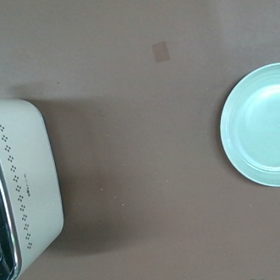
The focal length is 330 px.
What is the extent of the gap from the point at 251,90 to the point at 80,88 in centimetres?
28.1

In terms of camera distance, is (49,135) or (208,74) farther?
(49,135)

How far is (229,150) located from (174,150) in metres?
0.092

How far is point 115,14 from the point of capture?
54.5cm

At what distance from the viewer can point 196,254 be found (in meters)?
0.571

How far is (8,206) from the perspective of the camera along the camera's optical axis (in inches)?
16.26

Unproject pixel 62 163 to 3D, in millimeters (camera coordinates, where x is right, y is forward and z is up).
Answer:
(-133, 582, -42)

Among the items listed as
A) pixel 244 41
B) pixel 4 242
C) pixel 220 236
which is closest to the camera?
pixel 4 242

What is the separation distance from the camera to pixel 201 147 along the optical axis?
550 millimetres

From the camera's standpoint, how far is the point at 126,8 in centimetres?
54.2

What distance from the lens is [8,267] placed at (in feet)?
1.375

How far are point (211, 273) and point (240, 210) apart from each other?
0.424ft

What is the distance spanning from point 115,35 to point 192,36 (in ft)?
0.406

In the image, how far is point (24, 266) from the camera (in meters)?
0.441

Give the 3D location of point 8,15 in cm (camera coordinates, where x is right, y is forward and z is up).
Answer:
(-20.8, 56.6, 19.8)

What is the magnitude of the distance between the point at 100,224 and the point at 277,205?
0.315 m

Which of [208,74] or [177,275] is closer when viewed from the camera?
[208,74]

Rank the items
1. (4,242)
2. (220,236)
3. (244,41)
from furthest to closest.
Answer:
(220,236), (244,41), (4,242)

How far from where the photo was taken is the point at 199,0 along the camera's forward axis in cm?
52.6

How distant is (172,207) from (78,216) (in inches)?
6.62

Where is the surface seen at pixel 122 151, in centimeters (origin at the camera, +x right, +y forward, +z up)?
(-2.9, 56.7, -2.1)

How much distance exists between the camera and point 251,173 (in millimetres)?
529

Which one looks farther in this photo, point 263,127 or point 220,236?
point 220,236
